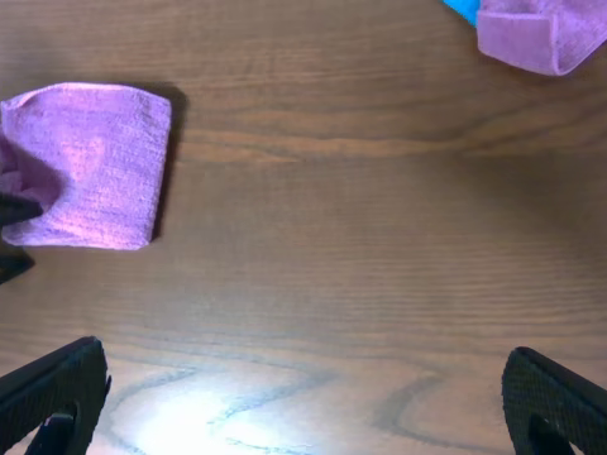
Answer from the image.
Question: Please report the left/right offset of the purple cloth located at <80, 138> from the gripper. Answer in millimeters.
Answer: left 199 millimeters

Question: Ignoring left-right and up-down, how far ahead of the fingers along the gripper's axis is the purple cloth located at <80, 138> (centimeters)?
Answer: roughly 28.8 centimeters

